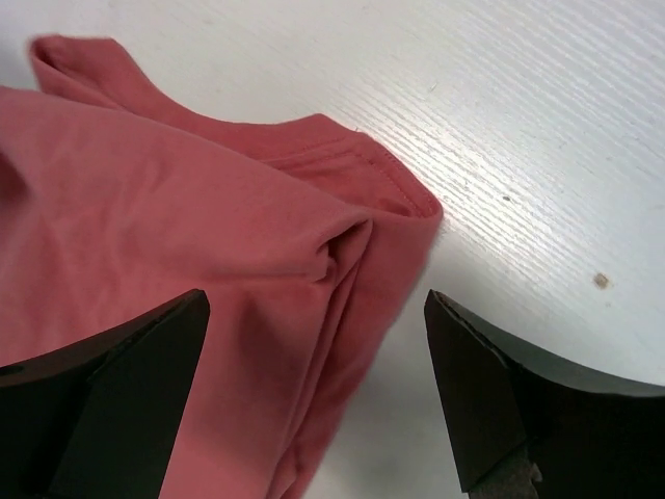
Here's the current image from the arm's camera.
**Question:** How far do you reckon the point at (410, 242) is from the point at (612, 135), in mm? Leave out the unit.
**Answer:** 100

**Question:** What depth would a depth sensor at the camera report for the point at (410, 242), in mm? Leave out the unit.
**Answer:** 195

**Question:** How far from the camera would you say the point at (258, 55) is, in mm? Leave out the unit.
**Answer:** 221

